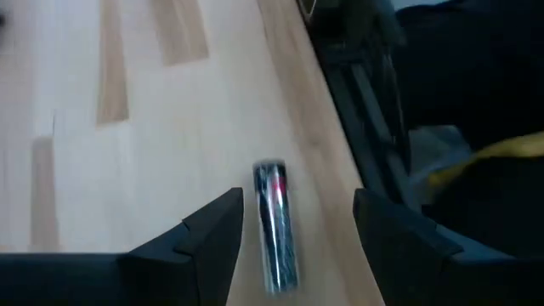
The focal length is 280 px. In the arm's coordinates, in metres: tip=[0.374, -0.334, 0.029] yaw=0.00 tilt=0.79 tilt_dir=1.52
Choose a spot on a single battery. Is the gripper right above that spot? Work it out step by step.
Single battery: at (276, 225)
Going straight down, the gripper lands at: (296, 211)
Error right in the picture ≈ -0.009 m
Error up in the picture ≈ -0.007 m
Picture right, in the arm's axes = (cos(yaw), sin(yaw)) = (cos(0.00), sin(0.00)) = (1.000, 0.000)
Picture up, in the arm's axes = (-sin(yaw), cos(yaw)) = (0.000, 1.000)
Move = error right × picture right + error up × picture up = -0.009 × (1.000, 0.000) + (-0.007) × (0.000, 1.000) = (-0.009, -0.007) m
Goal = tip + move = (0.374, -0.334) + (-0.009, -0.007) = (0.365, -0.341) m
Length of the move = √((-0.009)² + (-0.007)²) = 0.011 m
Lined up (within 0.02 m)? 0.011 < 0.02, so yes
